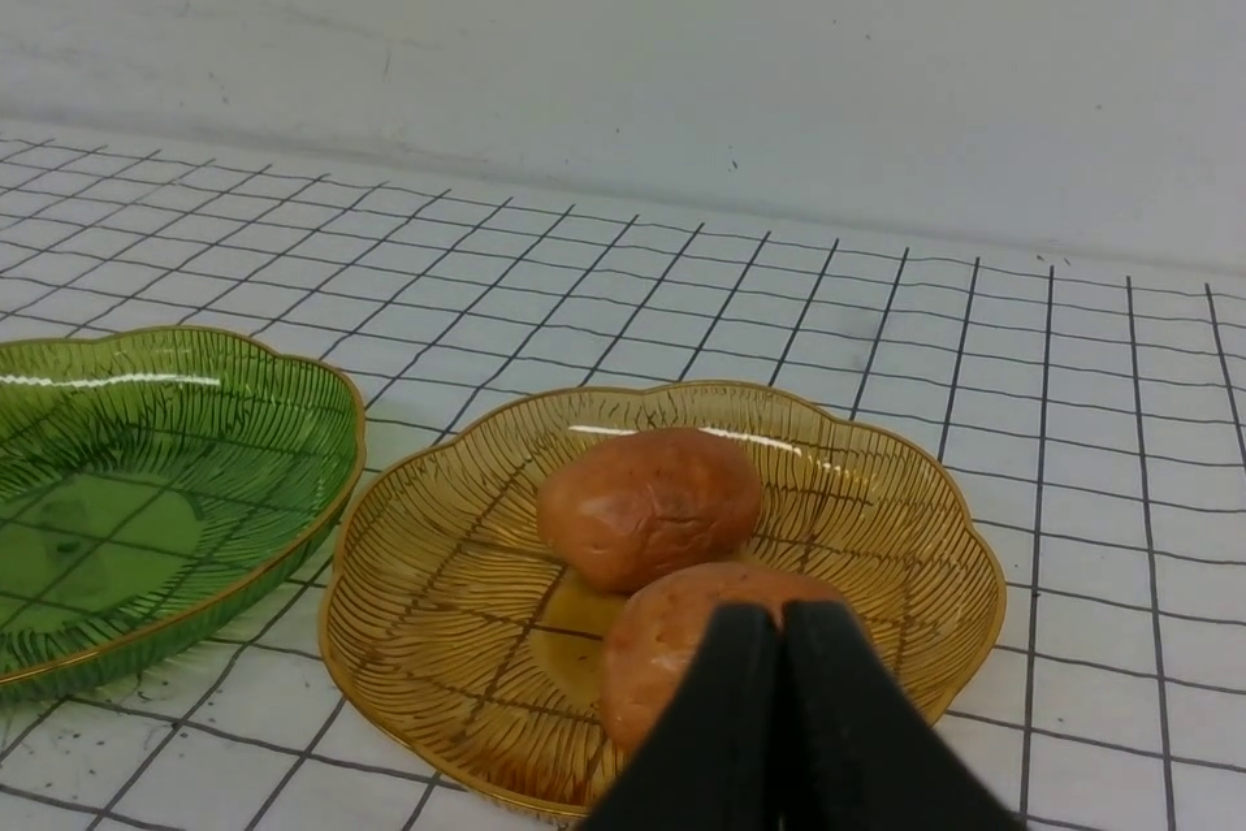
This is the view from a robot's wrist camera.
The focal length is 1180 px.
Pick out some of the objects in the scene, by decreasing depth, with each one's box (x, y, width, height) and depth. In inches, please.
1. amber glass plate: [320, 382, 687, 440]; 18.5 in
2. brown potato: [537, 428, 225, 165]; 18.1 in
3. brown potato: [600, 562, 247, 191]; 15.3 in

